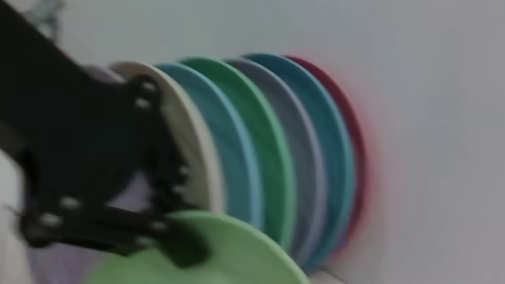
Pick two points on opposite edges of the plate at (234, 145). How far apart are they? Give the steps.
Physical span ≈ 12.7 cm
Edge pixels: (188, 67), (262, 224)
Apparent span = √((262 - 188)² + (224 - 67)²) = 174 px
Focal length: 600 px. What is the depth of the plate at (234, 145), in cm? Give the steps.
Depth = focal length × physical span / apparent span = 600 × 12.7 / 174 = 43.8 cm
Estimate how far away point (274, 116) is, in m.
0.449
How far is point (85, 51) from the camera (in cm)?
87.5
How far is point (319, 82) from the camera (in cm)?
51.4
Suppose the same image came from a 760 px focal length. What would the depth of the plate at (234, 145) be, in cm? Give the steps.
Depth = focal length × physical span / apparent span = 760 × 12.7 / 174 = 55.5 cm
